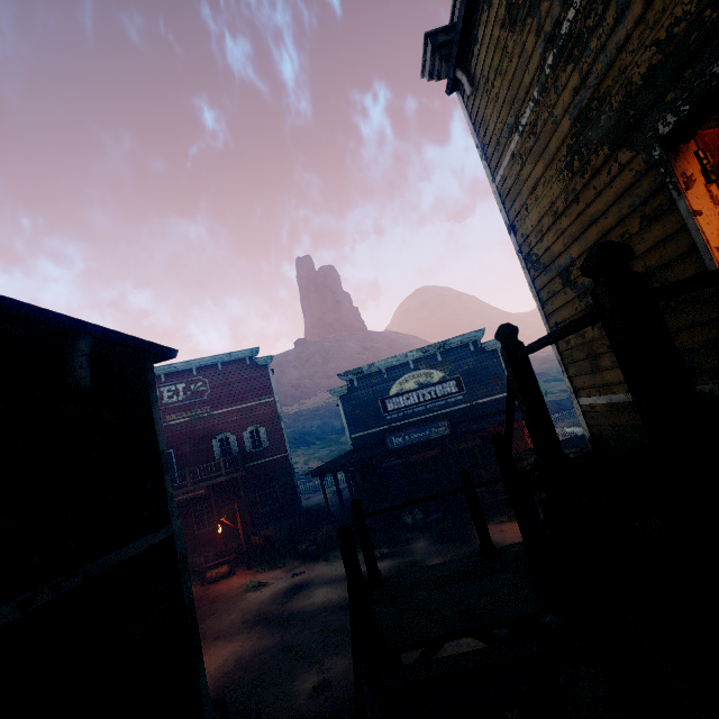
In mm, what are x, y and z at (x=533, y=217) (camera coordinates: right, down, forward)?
(2663, -2180, 5516)

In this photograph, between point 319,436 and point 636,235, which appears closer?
point 636,235

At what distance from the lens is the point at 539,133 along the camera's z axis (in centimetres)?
479

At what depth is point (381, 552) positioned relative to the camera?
15.8 meters

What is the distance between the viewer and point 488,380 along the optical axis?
20406mm

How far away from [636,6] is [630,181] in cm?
137

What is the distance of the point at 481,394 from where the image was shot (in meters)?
20.4

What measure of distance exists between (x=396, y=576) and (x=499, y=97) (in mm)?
7332

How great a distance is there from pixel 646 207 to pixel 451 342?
17.5m

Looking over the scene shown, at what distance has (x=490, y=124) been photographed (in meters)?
6.03

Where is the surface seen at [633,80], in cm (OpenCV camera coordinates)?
(247, -252, 324)

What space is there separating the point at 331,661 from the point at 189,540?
16.9m

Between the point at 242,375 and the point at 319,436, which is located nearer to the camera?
the point at 242,375

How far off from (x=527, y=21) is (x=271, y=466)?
2469 centimetres

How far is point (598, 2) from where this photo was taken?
338 centimetres

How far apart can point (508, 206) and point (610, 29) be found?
291 centimetres

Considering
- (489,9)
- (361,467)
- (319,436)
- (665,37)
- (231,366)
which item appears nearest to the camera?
(665,37)

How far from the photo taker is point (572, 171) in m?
4.36

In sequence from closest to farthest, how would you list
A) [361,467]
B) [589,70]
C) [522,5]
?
[589,70] → [522,5] → [361,467]

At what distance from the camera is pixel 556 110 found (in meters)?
4.35

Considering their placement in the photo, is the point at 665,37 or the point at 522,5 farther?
the point at 522,5

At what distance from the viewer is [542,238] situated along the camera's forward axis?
547 centimetres

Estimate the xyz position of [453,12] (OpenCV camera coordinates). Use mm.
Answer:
(1862, -6880, 7137)
